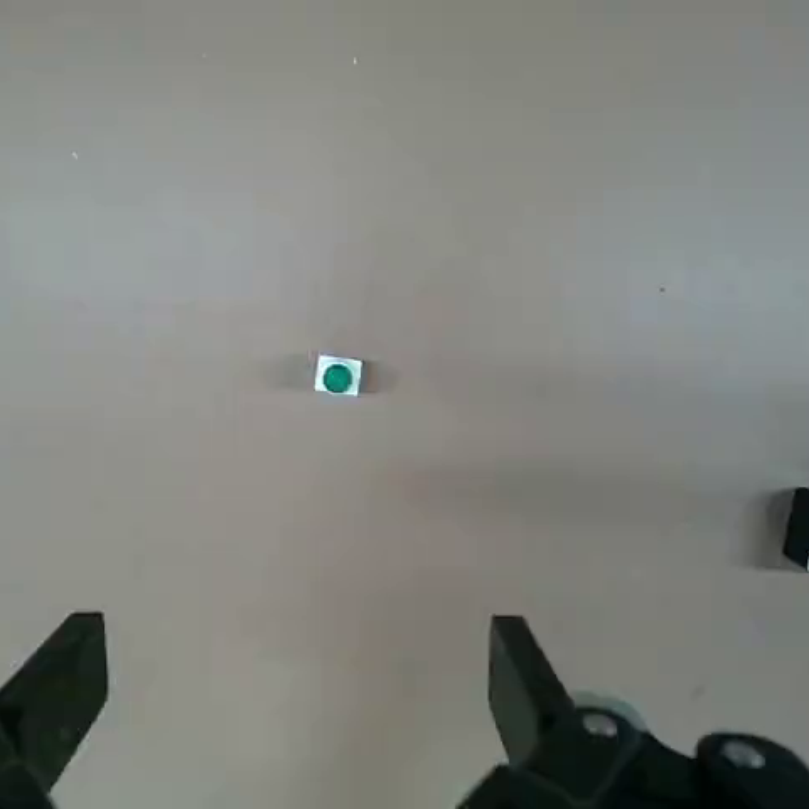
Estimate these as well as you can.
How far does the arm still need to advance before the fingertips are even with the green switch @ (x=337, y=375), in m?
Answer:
~0.388 m
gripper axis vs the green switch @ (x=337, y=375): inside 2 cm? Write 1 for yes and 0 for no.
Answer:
0
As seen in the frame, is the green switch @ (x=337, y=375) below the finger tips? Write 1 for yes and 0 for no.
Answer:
0
